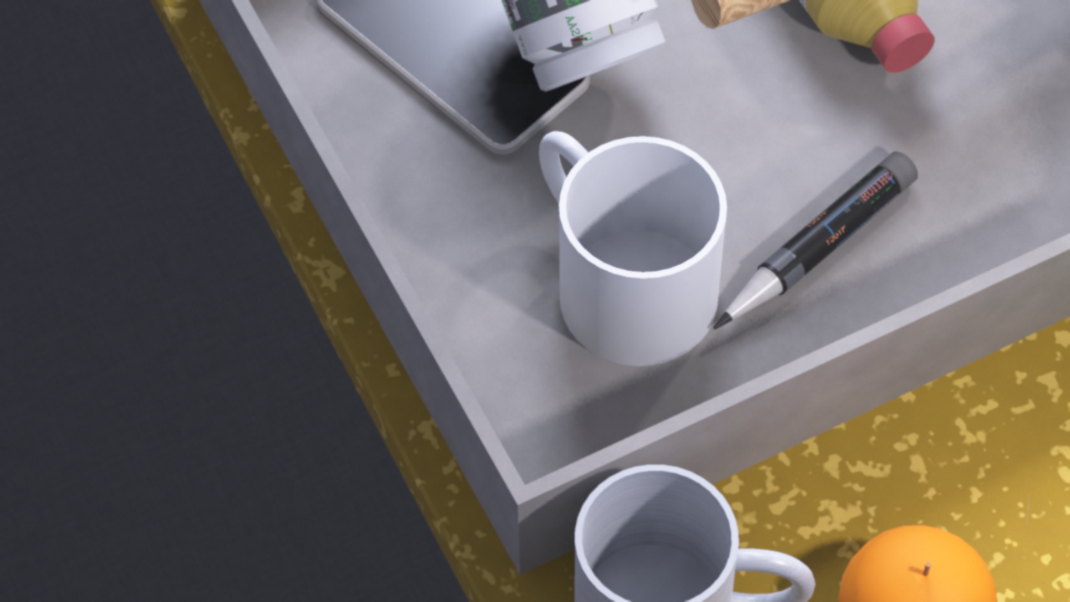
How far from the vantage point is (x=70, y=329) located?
241.8 cm

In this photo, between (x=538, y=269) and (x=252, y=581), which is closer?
(x=538, y=269)

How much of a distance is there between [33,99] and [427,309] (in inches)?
49.47

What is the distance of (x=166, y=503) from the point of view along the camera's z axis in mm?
2331

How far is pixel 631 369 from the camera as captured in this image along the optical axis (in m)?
1.35

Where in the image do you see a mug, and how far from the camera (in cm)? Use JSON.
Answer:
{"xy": [639, 231], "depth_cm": 139.0}

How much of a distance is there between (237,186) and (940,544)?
1352 millimetres

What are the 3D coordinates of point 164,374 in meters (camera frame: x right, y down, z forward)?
(-0.324, 0.064, 2.395)

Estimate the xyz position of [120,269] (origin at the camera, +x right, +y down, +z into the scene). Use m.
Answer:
(-0.370, -0.028, 2.449)

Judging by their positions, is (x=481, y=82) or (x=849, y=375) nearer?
(x=849, y=375)

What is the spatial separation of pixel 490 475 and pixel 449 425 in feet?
0.17

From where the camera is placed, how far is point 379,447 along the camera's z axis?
2.36 m

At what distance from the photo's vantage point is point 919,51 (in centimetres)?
141.5

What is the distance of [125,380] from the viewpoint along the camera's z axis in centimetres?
239.2

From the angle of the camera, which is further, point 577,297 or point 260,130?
point 260,130

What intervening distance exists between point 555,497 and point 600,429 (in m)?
0.09

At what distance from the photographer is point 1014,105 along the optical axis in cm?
143.1

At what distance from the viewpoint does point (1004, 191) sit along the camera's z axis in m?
1.41
